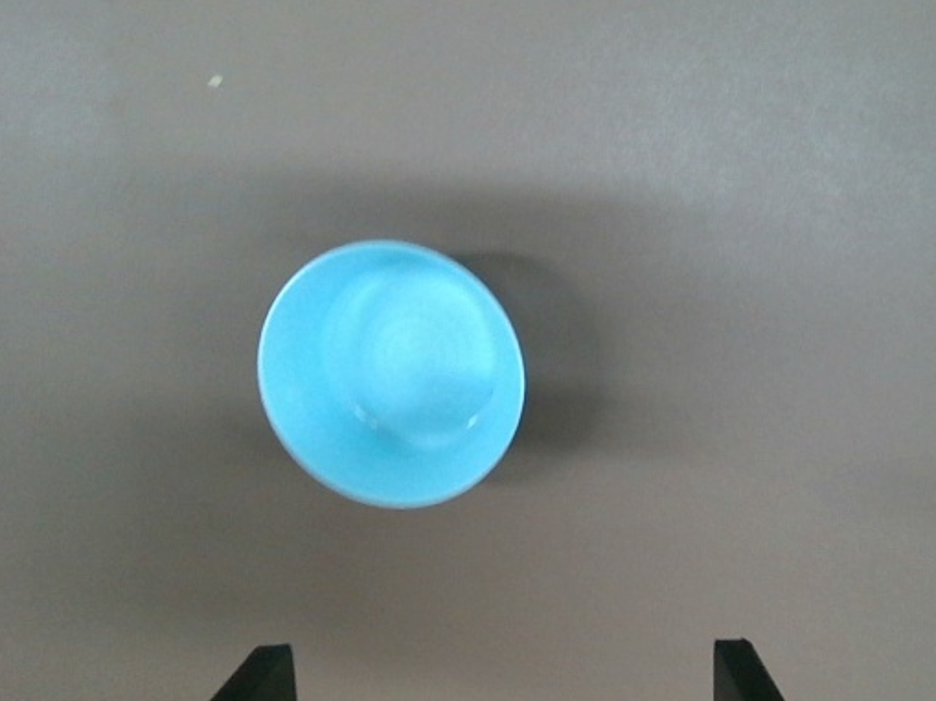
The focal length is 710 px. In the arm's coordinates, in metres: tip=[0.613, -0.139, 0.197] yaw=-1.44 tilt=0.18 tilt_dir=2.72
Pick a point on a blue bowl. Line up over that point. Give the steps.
Blue bowl: pixel (390, 361)
Spot straight below the gripper: (565, 405)
Offset right in the picture ≈ -0.089 m
Offset up in the picture ≈ 0.023 m
Picture right, in the arm's axes = (cos(yaw), sin(yaw)) = (cos(-1.44), sin(-1.44)) = (0.130, -0.991)
Picture up, in the arm's axes = (-sin(yaw), cos(yaw)) = (0.991, 0.130)
Move = offset right × picture right + offset up × picture up = -0.089 × (0.130, -0.991) + 0.023 × (0.991, 0.130) = (0.011, 0.091) m
Goal = tip + move = (0.613, -0.139) + (0.011, 0.091) = (0.624, -0.048) m
Length of the move = √(0.011² + 0.091²) = 0.092 m
Lined up already (within 0.02 m)? 0.092 ≥ 0.02, so no
